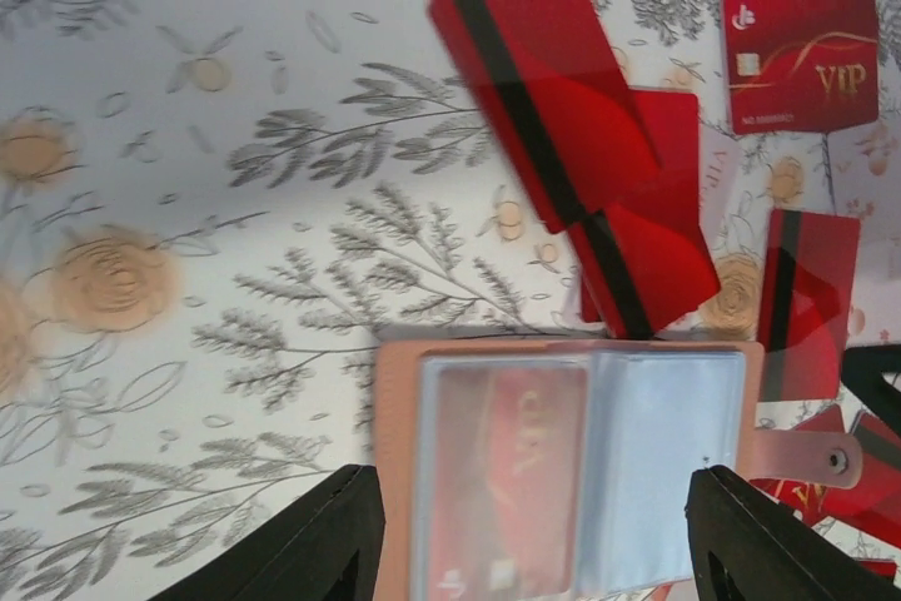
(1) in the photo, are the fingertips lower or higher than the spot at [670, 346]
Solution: lower
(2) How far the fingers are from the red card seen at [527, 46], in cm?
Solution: about 15.0 centimetres
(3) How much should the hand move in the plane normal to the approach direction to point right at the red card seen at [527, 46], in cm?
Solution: left by 0.4 centimetres; up by 7.2 centimetres
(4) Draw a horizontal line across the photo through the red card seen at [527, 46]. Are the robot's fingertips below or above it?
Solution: below
